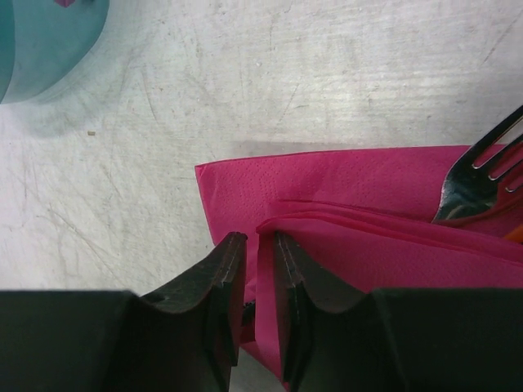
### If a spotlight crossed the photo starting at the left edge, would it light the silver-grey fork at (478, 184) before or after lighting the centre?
After

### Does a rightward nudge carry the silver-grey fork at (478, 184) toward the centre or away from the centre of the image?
Away from the centre

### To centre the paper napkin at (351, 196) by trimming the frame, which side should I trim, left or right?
Left

